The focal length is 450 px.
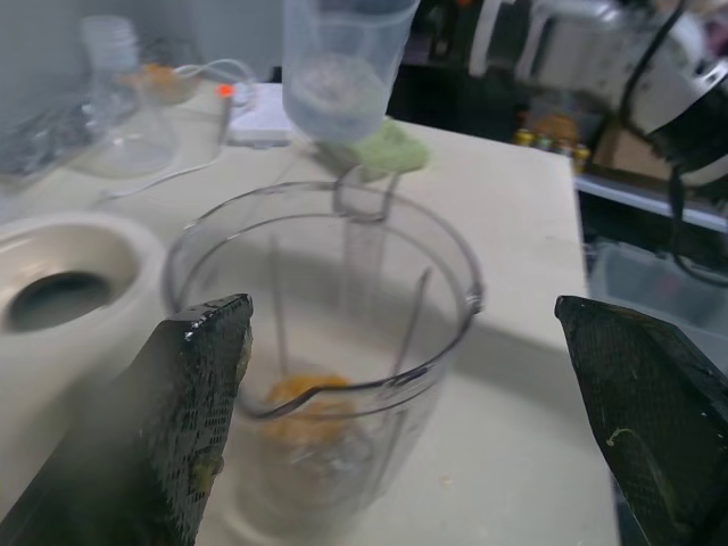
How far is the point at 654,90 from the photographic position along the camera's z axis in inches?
9.93

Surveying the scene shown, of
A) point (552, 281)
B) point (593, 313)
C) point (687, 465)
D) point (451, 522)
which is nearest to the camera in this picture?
point (687, 465)

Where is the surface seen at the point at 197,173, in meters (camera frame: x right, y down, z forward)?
(-0.201, -0.123, 0.548)

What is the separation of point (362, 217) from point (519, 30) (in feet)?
0.504

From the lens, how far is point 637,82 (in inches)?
10.01

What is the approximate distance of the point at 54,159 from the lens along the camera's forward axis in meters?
0.514

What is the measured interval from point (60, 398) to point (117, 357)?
1.08 inches

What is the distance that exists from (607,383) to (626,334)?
0.43 inches

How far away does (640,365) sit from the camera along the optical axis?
2.79 inches

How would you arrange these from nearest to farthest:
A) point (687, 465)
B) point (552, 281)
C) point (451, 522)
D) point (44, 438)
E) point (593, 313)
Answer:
point (687, 465) < point (593, 313) < point (44, 438) < point (451, 522) < point (552, 281)

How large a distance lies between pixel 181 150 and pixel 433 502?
51.6 cm

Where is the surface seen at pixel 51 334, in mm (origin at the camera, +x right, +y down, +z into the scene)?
(-127, 25, 182)

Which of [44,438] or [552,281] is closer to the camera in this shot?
[44,438]

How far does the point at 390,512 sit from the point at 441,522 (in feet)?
0.107

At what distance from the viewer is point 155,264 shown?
0.214 meters

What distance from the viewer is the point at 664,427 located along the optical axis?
0.215ft

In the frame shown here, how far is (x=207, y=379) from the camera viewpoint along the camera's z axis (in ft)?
0.243

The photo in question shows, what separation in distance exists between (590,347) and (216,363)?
7.1 cm

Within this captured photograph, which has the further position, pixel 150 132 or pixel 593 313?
pixel 150 132

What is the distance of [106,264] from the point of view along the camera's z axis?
23.4cm

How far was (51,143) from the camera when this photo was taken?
1.682ft

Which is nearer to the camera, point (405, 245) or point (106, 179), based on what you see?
point (405, 245)

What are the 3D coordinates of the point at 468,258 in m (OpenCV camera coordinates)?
(0.046, -0.006, 0.192)
